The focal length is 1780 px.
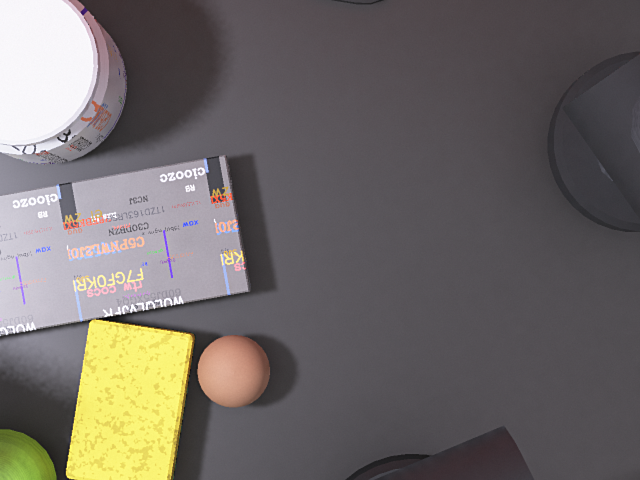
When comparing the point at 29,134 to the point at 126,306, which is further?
the point at 126,306

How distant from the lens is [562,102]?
0.967 meters

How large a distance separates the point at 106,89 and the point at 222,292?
0.439ft

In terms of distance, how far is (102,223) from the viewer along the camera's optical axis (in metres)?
0.971

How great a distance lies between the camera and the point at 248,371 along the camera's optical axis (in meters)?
0.957

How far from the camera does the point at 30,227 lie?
3.184 ft

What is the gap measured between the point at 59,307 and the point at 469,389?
0.762 feet

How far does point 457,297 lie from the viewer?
0.996 meters

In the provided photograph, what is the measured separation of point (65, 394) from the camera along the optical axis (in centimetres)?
99.5

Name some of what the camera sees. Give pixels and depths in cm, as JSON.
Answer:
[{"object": "sponge", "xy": [130, 402], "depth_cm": 96.6}]

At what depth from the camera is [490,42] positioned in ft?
3.276

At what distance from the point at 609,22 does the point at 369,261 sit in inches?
7.50

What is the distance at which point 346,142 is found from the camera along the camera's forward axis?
99.8 cm

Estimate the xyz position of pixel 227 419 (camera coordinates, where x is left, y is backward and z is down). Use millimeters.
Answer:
(52, -995, 101)

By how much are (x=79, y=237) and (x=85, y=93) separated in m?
0.110

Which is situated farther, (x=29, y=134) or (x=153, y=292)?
(x=153, y=292)

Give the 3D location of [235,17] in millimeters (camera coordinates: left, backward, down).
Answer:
(48, -999, -125)
